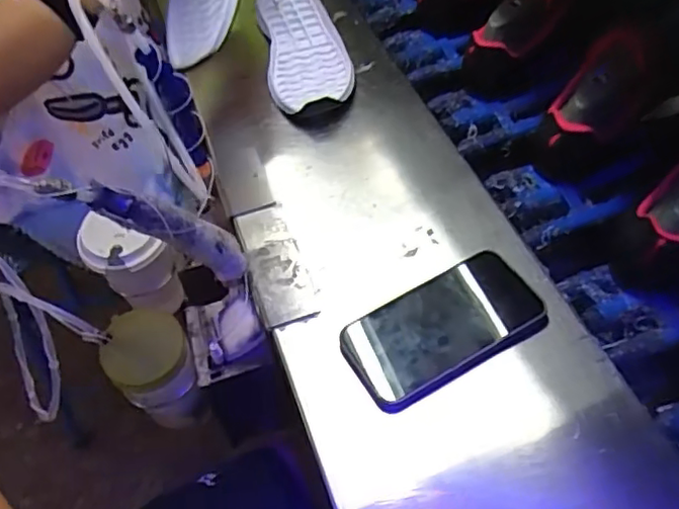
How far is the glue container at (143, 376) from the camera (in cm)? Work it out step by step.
Edge pixels: (158, 311), (158, 424)
Physical span ~ 11.1 cm
Span in the image = 424 - 311 = 113 px
Focal length ~ 630 px
Depth = focal length * physical span / span in the image = 630 * 11.1 / 113 = 61.9 cm
